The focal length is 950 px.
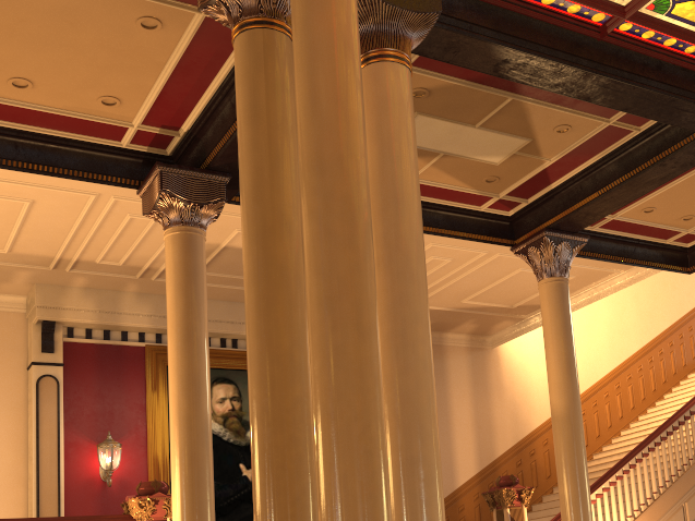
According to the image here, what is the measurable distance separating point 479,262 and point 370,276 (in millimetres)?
8268

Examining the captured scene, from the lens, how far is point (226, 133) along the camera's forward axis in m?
8.57

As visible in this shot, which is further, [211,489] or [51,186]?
[51,186]

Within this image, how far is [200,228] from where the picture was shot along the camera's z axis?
29.5 ft

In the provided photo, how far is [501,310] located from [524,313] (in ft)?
1.60

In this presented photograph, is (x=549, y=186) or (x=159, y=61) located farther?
(x=549, y=186)

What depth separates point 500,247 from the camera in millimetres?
12428

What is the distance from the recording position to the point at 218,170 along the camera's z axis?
9.07m

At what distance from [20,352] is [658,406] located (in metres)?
11.1

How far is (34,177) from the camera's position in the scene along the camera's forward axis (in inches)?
395

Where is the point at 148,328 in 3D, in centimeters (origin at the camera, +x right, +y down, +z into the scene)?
(-266, 96, 1346)

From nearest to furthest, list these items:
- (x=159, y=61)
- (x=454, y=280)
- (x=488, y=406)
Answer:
(x=159, y=61) < (x=454, y=280) < (x=488, y=406)

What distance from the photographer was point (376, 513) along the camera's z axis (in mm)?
4338

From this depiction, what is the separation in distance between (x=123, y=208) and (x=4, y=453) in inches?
155

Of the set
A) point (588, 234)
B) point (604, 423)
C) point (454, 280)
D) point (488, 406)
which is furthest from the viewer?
point (604, 423)

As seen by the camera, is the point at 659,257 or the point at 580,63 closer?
the point at 580,63

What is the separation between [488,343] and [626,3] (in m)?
9.73

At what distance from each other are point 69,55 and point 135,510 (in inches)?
159

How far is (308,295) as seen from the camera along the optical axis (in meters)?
4.80

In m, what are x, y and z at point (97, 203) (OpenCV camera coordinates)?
(-2.58, -0.55, 10.65)

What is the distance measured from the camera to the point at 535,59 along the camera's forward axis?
749 cm

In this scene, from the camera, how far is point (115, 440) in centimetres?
1264

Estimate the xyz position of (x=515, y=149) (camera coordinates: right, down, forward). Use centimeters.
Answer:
(165, -109, 956)
